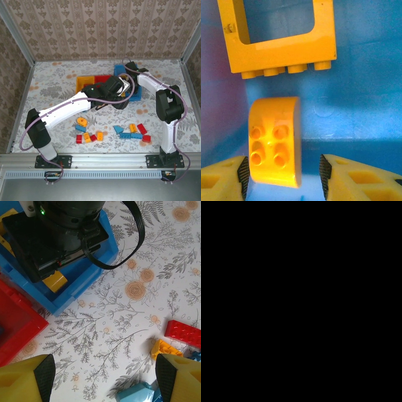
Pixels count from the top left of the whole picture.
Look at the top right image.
The up/down move of the end effector in its own frame that lines it up with the blue bin seen at (369,100) is 2cm up.
The remaining forward travel before the fingers are even with the blue bin seen at (369,100) is 3cm.
The yellow brick seen at (274,140) lies roughly 2cm from the fingertips.
The off-center distance of the blue bin seen at (369,100) from the gripper centerline is 6cm to the right.
